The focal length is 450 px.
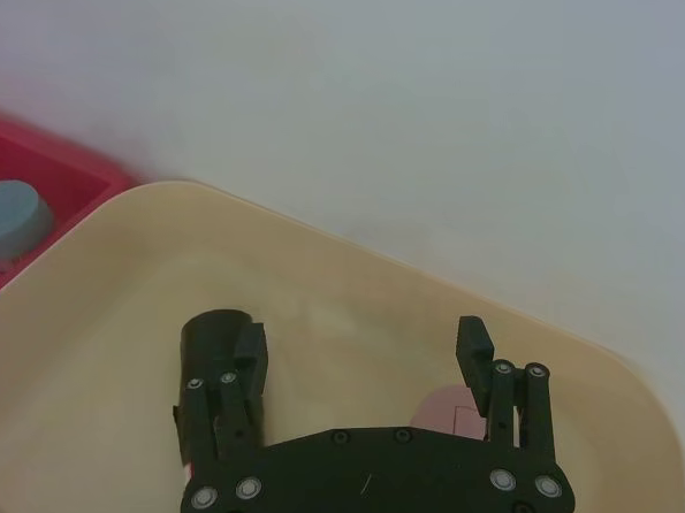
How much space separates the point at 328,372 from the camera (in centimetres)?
29.7

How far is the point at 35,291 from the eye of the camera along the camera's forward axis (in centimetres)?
26.5

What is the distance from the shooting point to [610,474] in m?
0.25

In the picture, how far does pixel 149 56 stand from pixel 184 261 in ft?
0.50

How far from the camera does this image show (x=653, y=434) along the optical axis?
241mm

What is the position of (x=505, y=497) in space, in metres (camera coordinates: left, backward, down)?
(-0.036, -0.098, 0.053)

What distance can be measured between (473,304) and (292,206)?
12.0 centimetres

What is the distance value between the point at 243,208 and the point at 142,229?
0.09m

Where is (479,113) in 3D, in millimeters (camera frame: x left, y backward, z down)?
(-52, -171, -55)

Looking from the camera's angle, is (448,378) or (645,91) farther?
(448,378)

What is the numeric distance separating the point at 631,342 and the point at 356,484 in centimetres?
18.0

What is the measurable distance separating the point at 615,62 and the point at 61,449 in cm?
33.9

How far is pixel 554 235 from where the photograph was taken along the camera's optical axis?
0.20 metres

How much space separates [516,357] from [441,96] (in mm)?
162

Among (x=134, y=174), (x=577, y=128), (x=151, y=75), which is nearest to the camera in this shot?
(x=577, y=128)

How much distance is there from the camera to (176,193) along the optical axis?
0.30m

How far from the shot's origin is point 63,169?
322 mm

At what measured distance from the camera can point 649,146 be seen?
0.486 feet

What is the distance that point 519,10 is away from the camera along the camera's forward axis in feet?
0.45

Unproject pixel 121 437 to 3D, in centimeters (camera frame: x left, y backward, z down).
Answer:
(13.7, -28.0, 11.2)

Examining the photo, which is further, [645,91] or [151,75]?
[151,75]

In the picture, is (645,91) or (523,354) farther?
(523,354)

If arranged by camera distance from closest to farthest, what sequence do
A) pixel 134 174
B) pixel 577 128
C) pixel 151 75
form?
1. pixel 577 128
2. pixel 151 75
3. pixel 134 174
